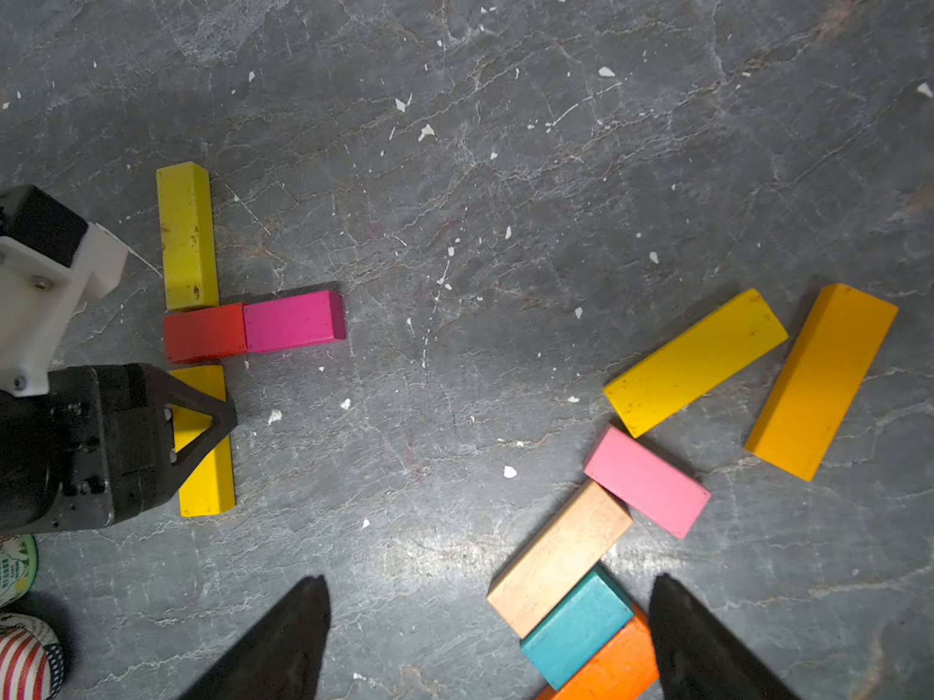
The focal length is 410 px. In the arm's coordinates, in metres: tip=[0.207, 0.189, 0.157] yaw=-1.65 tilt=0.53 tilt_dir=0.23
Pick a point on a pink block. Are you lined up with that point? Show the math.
Pink block: pixel (626, 467)
Spot straight below the gripper: (545, 465)
Offset right in the picture ≈ 0.045 m
Offset up in the picture ≈ 0.003 m
Picture right, in the arm's axes = (cos(yaw), sin(yaw)) = (cos(-1.65), sin(-1.65)) = (-0.079, -0.997)
Picture up, in the arm's axes = (-sin(yaw), cos(yaw)) = (0.997, -0.079)
Move = offset right × picture right + offset up × picture up = 0.045 × (-0.079, -0.997) + 0.003 × (0.997, -0.079) = (-0.001, -0.045) m
Target = tip + move = (0.207, 0.189) + (-0.001, -0.045) = (0.206, 0.144) m
Length of the move = √((-0.001)² + (-0.045)²) = 0.045 m
Lined up (within 0.02 m)? 0.045 ≥ 0.02, so no
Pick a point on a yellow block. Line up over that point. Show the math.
Yellow block: pixel (739, 331)
Spot straight below the gripper: (545, 465)
Offset right in the picture ≈ 0.103 m
Offset up in the picture ≈ 0.071 m
Picture right, in the arm's axes = (cos(yaw), sin(yaw)) = (cos(-1.65), sin(-1.65)) = (-0.079, -0.997)
Picture up, in the arm's axes = (-sin(yaw), cos(yaw)) = (0.997, -0.079)
Move = offset right × picture right + offset up × picture up = 0.103 × (-0.079, -0.997) + 0.071 × (0.997, -0.079) = (0.063, -0.108) m
Target = tip + move = (0.207, 0.189) + (0.063, -0.108) = (0.270, 0.081) m
Length of the move = √(0.063² + (-0.108)²) = 0.125 m
Lined up before the move (within 0.02 m)? 0.125 ≥ 0.02, so no
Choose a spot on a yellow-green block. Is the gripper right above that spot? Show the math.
Yellow-green block: pixel (183, 183)
Spot straight below the gripper: (545, 465)
Offset right in the picture ≈ -0.234 m
Offset up in the picture ≈ 0.166 m
Picture right, in the arm's axes = (cos(yaw), sin(yaw)) = (cos(-1.65), sin(-1.65)) = (-0.079, -0.997)
Picture up, in the arm's axes = (-sin(yaw), cos(yaw)) = (0.997, -0.079)
Move = offset right × picture right + offset up × picture up = -0.234 × (-0.079, -0.997) + 0.166 × (0.997, -0.079) = (0.184, 0.220) m
Target = tip + move = (0.207, 0.189) + (0.184, 0.220) = (0.391, 0.409) m
Length of the move = √(0.184² + 0.220²) = 0.287 m
Lined up (within 0.02 m)? 0.287 ≥ 0.02, so no
